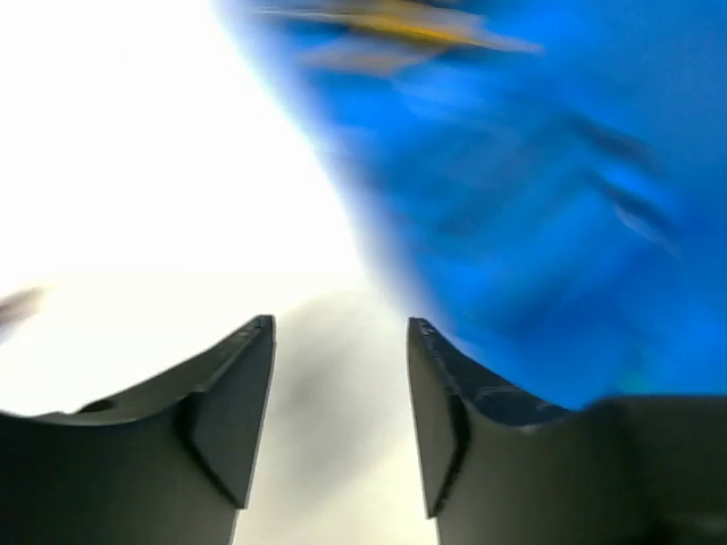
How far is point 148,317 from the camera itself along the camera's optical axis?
10.80 inches

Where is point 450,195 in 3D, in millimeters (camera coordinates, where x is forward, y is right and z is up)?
(315, 67, 57)

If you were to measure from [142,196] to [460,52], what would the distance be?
0.24m

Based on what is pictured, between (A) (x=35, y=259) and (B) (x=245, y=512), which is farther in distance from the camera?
(B) (x=245, y=512)

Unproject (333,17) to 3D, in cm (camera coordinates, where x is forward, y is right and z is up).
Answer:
(28.9, -1.4, 17.0)

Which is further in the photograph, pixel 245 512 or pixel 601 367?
pixel 601 367

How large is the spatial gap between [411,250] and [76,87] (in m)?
0.23

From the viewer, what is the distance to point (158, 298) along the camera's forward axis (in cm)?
27.5

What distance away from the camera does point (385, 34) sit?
30.2cm

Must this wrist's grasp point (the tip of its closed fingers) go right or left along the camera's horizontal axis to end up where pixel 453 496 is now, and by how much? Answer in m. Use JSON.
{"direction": "right", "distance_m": 0.022}

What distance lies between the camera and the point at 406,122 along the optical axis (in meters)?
0.31

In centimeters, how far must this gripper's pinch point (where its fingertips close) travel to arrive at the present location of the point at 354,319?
15.2

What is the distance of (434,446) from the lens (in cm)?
9.1

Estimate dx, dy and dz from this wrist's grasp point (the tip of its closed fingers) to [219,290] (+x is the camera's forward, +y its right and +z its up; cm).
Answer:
(13.4, -8.0, 0.8)

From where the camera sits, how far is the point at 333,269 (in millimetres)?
298

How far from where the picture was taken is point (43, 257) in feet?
0.86

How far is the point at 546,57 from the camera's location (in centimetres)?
32.8

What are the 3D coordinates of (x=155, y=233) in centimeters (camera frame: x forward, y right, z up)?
(27.5, -12.4, 2.7)

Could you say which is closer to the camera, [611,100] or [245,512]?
[245,512]

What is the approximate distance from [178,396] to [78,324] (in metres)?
0.23

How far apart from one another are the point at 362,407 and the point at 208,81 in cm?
23.5

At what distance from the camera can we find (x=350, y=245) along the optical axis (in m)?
0.30

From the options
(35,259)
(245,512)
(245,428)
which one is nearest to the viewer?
(245,428)

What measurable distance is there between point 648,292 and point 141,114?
15.28 inches

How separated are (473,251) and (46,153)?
0.916ft

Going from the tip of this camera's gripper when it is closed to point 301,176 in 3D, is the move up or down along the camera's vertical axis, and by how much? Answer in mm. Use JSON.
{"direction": "up", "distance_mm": 83}

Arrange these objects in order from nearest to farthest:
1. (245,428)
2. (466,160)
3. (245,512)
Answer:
(245,428) → (245,512) → (466,160)
